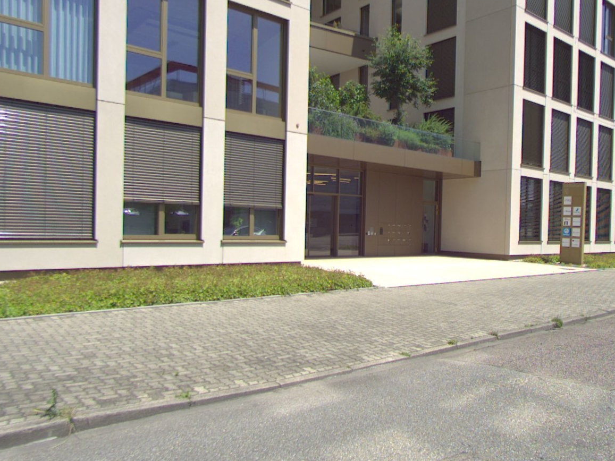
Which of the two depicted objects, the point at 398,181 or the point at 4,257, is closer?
the point at 4,257

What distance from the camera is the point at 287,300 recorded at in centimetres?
1043

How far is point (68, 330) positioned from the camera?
7.60 metres

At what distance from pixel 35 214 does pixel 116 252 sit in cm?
191

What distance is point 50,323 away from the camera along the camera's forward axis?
802 centimetres

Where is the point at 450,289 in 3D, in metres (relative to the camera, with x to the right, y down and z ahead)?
(3.53, 1.40, 12.71)

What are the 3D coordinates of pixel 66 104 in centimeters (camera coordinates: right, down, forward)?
(-550, -278, 1267)

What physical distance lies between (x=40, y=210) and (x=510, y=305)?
10.5 metres

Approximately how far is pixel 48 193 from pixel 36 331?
5.91 metres

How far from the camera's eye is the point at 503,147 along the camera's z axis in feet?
78.5

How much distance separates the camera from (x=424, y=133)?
24.9 meters

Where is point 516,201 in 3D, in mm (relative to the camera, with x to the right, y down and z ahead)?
(9683, -1294, 23691)

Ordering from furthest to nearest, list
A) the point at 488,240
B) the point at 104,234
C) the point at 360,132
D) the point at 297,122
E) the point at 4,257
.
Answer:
1. the point at 488,240
2. the point at 360,132
3. the point at 297,122
4. the point at 104,234
5. the point at 4,257

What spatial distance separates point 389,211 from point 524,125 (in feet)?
24.4

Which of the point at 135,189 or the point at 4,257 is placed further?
the point at 135,189

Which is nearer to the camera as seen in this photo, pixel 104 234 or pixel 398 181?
pixel 104 234

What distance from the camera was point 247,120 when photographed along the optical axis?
1548 cm

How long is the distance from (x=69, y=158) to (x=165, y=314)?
5.85 m

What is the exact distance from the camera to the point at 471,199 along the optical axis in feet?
83.2

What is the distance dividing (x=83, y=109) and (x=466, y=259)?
1625 centimetres

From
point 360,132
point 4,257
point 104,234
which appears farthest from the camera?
point 360,132

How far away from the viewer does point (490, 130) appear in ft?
80.5

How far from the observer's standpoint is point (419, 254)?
84.3 ft
